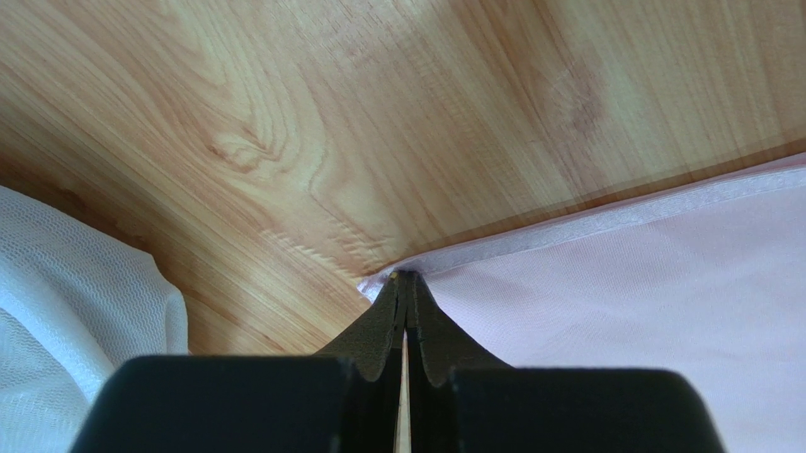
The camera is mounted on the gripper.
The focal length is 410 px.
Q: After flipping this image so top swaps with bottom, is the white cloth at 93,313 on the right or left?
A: left
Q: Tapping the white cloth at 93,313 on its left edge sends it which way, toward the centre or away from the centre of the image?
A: toward the centre
